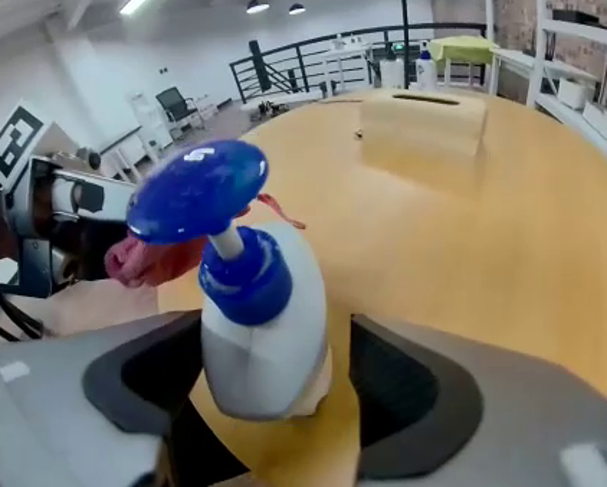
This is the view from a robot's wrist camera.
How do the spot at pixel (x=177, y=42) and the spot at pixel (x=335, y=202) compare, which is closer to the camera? spot at pixel (x=335, y=202)
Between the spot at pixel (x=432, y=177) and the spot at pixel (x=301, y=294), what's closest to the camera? spot at pixel (x=301, y=294)
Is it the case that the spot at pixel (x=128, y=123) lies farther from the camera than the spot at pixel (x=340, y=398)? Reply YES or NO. YES
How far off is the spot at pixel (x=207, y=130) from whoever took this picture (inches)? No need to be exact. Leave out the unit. 128
